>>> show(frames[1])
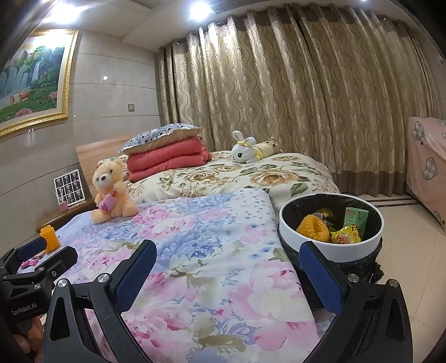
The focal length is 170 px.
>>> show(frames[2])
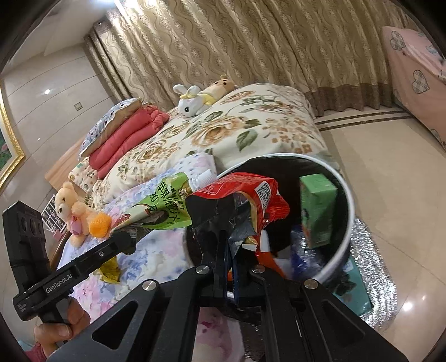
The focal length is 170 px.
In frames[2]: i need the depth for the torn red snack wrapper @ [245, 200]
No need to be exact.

3 inches

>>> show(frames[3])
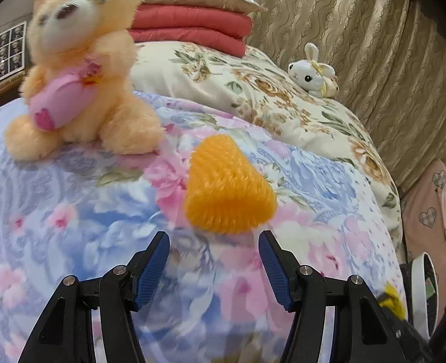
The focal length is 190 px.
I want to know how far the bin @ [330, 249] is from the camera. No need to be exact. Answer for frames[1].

7 inches

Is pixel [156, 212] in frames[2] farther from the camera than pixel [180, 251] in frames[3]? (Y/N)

Y

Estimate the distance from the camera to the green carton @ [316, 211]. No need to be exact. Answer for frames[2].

7 inches

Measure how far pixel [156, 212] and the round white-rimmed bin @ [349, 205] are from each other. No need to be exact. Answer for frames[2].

8 inches

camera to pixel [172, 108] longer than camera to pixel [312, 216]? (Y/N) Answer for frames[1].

Y

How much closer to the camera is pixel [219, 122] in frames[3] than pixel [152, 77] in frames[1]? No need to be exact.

59 inches

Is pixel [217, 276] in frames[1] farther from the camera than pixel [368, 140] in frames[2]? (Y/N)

N

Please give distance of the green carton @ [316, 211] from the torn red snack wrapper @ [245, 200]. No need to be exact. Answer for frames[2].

5 inches

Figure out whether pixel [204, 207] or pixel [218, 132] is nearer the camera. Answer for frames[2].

pixel [204, 207]

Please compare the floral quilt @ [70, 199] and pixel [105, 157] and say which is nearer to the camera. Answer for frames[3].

the floral quilt @ [70, 199]

